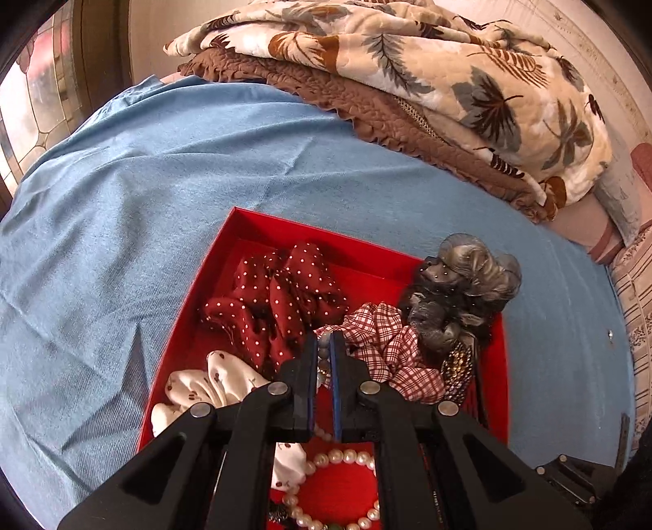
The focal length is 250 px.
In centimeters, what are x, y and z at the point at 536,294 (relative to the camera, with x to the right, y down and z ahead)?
(29.5, 3.0, 25.3)

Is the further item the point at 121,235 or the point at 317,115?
the point at 317,115

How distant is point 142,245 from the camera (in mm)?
174

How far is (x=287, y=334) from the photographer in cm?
13.2

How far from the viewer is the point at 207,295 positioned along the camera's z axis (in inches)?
5.82

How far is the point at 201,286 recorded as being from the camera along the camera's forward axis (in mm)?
139

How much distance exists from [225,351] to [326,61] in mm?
377

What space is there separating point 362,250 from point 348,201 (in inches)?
3.48

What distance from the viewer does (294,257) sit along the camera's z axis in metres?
0.161

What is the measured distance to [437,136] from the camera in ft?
1.071

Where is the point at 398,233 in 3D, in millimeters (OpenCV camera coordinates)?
(76, -40, 246)

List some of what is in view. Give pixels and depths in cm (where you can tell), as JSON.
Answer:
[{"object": "pearl bracelet", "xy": [342, 457]}, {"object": "red tray", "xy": [245, 237], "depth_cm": 18.7}, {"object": "plaid scrunchie", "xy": [387, 347], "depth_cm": 14.3}, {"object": "red dotted scrunchie", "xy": [277, 302], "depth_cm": 13.4}]

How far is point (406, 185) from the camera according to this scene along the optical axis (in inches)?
11.62

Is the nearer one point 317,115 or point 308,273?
point 308,273

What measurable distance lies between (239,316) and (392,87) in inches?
13.90

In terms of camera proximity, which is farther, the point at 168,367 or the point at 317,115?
the point at 317,115

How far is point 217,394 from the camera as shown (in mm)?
111

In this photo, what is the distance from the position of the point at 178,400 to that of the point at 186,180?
21.4 centimetres
